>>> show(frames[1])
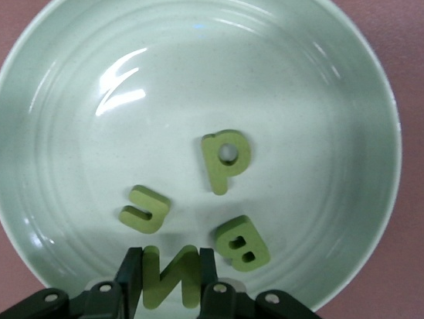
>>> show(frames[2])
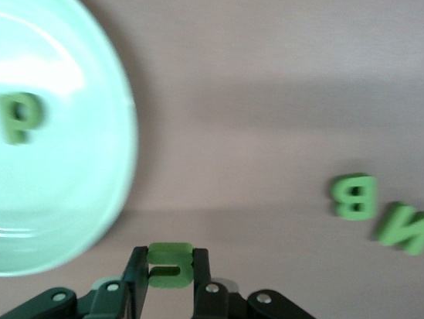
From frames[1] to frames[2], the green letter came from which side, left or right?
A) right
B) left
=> B
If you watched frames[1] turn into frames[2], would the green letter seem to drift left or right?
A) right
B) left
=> A
